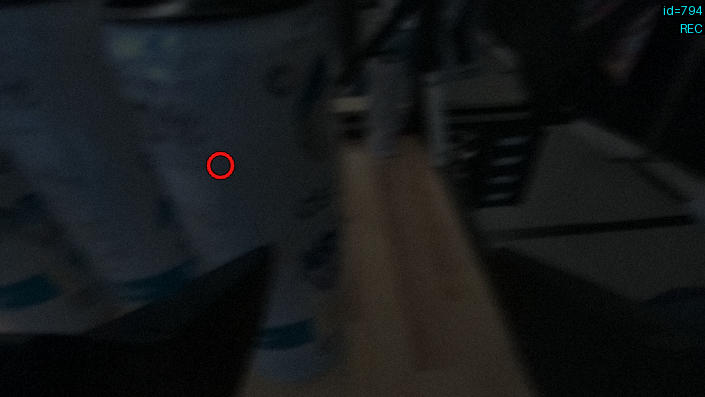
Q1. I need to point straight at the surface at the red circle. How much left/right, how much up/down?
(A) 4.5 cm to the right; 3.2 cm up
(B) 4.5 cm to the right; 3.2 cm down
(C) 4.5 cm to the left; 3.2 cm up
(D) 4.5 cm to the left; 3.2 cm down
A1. (C)

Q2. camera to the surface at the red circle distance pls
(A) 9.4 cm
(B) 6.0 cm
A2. (A)

